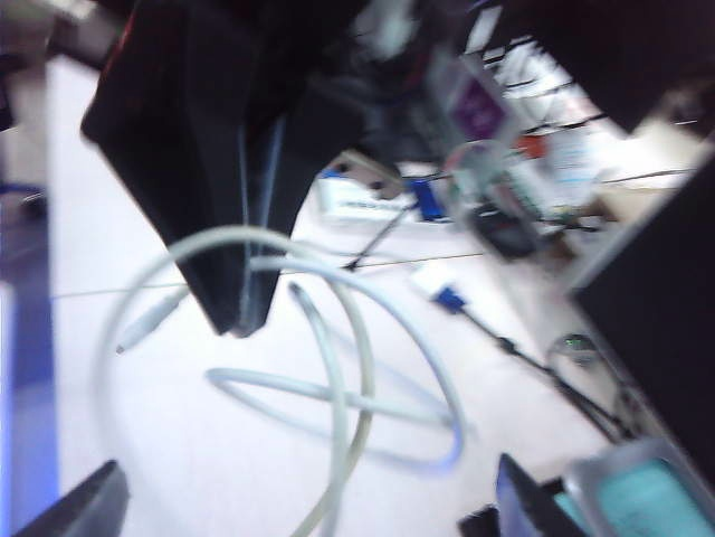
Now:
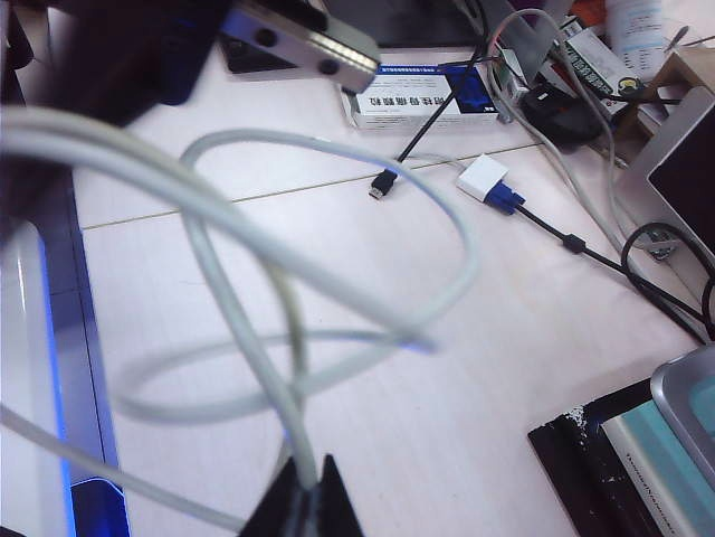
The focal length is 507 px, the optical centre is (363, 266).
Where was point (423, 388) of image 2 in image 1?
[366, 473]
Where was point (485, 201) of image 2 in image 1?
[431, 301]
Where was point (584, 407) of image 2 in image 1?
hidden
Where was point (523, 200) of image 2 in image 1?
[465, 303]
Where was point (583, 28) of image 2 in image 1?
[522, 160]
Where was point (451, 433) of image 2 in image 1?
[389, 519]
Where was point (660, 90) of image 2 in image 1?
[583, 219]
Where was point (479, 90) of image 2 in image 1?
[430, 201]
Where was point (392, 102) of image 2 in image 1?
[355, 205]
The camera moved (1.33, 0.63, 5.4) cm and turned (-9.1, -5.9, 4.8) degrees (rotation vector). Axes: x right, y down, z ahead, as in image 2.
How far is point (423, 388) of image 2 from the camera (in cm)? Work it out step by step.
In image 1: (366, 473)
Lens distortion: small
Corrected for the turn = (366, 473) rotated by (9.1, 5.9, -4.8) degrees = (430, 382)
Parallax in x = 430 − 423 = 7 px, too small to triangulate
Estimated depth ≈ 46.0 cm
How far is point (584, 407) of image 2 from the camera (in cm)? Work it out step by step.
In image 1: hidden, so can't triangulate
Estimated depth ≈ 42.3 cm
